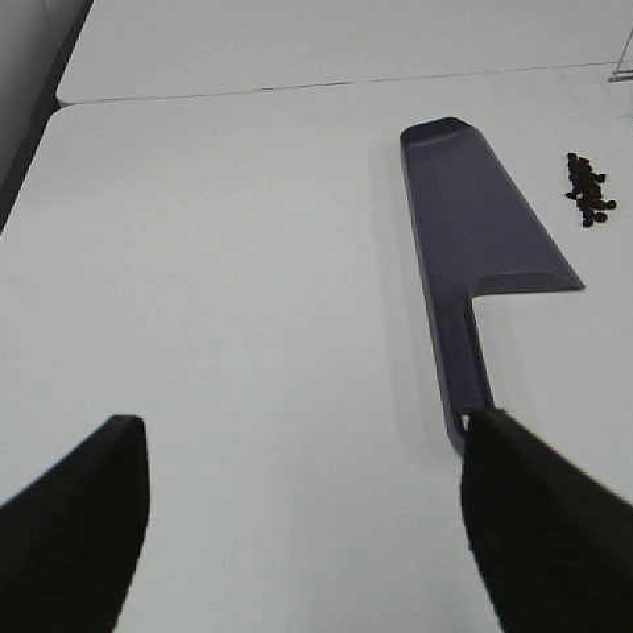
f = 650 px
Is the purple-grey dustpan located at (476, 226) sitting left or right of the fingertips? It's right for the purple-grey dustpan located at (476, 226).
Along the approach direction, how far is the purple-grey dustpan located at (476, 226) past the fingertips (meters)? About 0.404 m along the axis.
